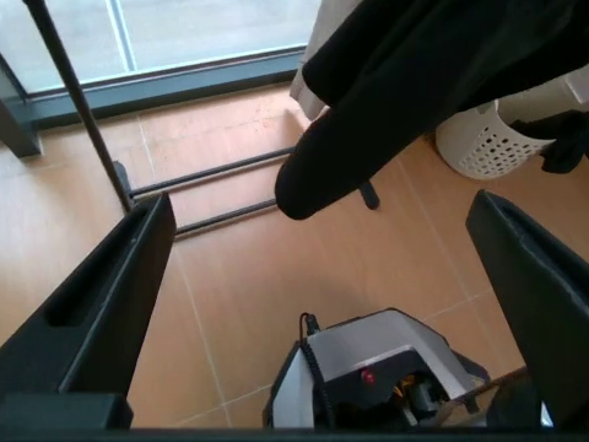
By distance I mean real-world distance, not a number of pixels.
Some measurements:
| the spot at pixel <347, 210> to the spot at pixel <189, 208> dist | 0.52 meters |
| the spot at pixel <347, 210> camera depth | 1.36 meters |
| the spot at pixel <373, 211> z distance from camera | 1.37 meters |
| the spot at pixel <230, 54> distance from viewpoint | 1.46 meters |
